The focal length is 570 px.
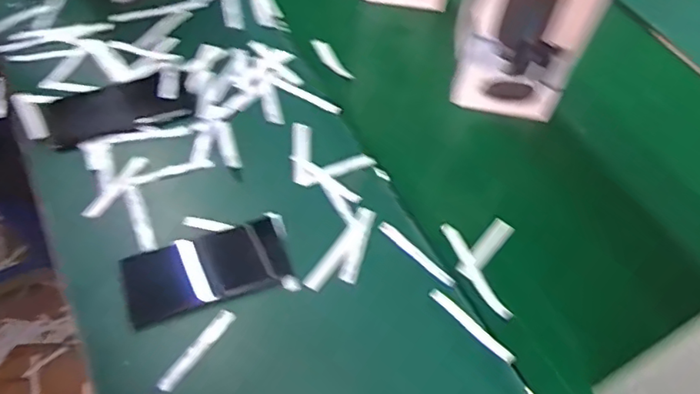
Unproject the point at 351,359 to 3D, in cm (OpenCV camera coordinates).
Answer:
(0.2, 16.3, 56.6)

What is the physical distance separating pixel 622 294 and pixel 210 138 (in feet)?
1.727

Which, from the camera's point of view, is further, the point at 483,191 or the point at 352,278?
the point at 483,191

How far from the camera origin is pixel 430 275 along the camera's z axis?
585mm

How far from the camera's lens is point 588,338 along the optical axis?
68.3 centimetres

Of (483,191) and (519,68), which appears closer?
(519,68)

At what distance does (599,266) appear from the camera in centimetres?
70.0

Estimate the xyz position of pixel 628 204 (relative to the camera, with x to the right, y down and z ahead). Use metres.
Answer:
(0.342, 0.009, 0.694)

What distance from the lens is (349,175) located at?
0.678m

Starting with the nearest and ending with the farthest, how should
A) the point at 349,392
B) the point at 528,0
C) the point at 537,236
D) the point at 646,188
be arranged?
1. the point at 349,392
2. the point at 528,0
3. the point at 646,188
4. the point at 537,236

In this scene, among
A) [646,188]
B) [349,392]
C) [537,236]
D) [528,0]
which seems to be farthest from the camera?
[537,236]

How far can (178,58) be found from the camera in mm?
746

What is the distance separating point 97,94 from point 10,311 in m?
0.866

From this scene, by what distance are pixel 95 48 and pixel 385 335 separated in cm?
53.0

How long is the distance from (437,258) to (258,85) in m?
0.328

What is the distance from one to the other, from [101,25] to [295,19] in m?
1.344

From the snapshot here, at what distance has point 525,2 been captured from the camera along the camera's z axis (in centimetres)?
61.7

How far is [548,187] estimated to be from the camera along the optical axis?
759mm

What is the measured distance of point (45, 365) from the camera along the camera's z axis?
3.815ft

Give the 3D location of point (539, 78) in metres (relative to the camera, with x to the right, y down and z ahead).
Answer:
(0.233, -0.146, 0.695)

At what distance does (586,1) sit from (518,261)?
0.337m

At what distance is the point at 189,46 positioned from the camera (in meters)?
0.773

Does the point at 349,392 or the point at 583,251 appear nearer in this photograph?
the point at 349,392
